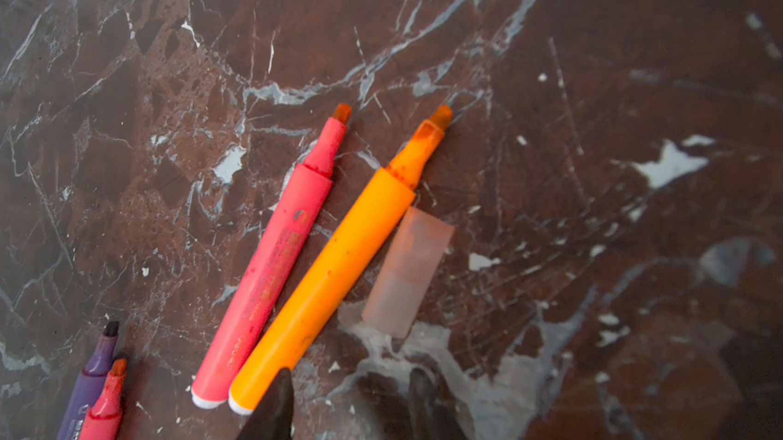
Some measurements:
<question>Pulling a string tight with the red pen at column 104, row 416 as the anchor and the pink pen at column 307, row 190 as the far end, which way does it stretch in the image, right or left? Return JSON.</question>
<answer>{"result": "right"}</answer>
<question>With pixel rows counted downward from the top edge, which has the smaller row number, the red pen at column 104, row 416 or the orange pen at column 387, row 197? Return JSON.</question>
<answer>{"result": "the orange pen"}</answer>
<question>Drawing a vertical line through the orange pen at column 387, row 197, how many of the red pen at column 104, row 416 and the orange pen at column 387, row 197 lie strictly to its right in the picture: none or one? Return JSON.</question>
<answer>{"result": "none"}</answer>
